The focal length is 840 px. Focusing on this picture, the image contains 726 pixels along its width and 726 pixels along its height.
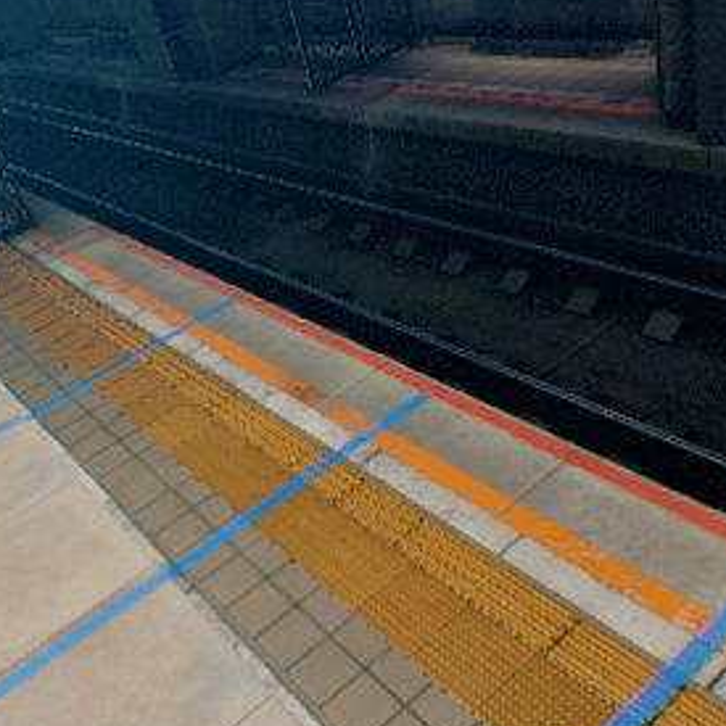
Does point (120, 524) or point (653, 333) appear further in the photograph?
point (653, 333)

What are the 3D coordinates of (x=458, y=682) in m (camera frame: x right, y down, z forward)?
(0.50, 1.68, 4.40)

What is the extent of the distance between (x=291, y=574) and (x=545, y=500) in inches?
66.1

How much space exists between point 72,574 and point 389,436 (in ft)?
8.05

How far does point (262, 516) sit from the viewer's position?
19.3 ft

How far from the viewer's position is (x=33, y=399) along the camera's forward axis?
8.13 meters

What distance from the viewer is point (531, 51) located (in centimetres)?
1367

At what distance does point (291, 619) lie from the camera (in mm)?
5038

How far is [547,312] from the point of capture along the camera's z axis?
9.49 meters

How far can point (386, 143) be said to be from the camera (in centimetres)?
1345

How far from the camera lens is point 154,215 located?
15524 millimetres

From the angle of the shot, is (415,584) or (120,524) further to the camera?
(120,524)

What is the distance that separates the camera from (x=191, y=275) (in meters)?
9.70

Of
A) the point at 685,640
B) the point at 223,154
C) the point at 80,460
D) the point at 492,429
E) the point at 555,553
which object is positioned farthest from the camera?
the point at 223,154

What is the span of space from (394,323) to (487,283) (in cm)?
161

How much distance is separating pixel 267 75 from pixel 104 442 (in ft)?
38.5

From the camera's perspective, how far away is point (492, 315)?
9.73 m

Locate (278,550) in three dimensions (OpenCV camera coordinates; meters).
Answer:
(-0.56, 1.25, 5.56)

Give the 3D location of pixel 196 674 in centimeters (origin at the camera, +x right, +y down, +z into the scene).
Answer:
(-96, 181, 483)

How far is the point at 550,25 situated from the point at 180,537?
1073 cm

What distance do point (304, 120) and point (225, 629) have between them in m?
11.7

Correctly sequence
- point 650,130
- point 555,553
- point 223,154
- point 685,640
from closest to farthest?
point 685,640 < point 555,553 < point 650,130 < point 223,154
